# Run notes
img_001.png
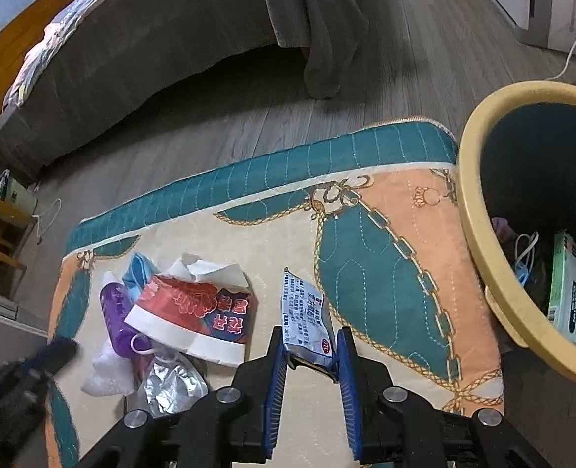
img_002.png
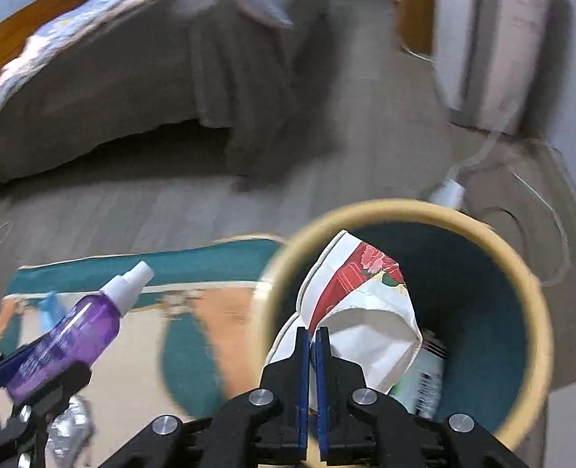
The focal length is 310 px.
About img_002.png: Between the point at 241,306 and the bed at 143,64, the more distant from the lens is the bed at 143,64.
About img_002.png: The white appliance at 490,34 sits 528 mm from the camera.
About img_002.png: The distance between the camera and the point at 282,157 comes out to 784 mm.
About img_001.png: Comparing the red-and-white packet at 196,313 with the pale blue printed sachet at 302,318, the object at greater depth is the red-and-white packet.
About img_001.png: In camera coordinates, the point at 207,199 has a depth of 283 mm.
